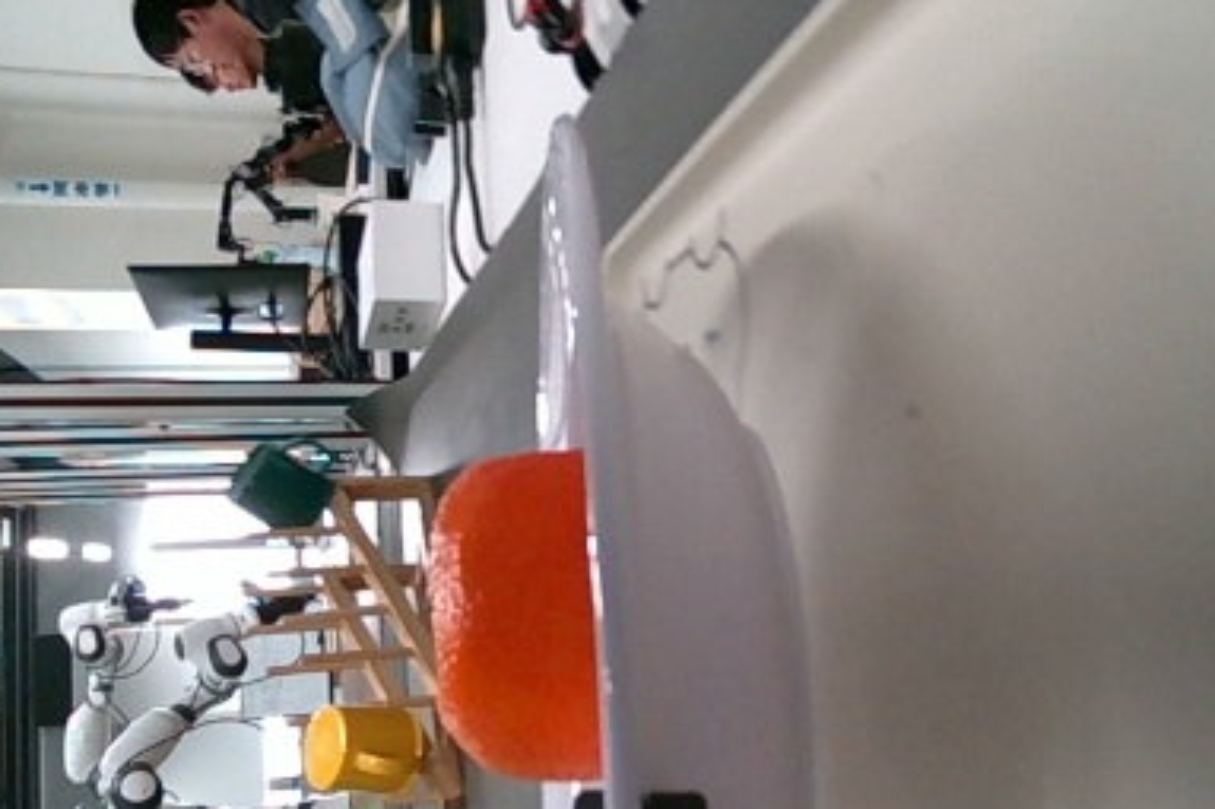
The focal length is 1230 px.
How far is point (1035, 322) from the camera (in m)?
0.189
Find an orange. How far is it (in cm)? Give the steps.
Location: (509, 547)
Edge pixels: (500, 457), (523, 774)
Apparent span = sqrt((523 - 500)**2 + (774 - 457)**2) = 318 px
Physical span ~ 5.7 cm
Depth = focal length * physical span / apparent span = 1230 * 5.7 / 318 = 22.0 cm
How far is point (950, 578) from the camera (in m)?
0.214
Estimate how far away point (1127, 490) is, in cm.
16.9
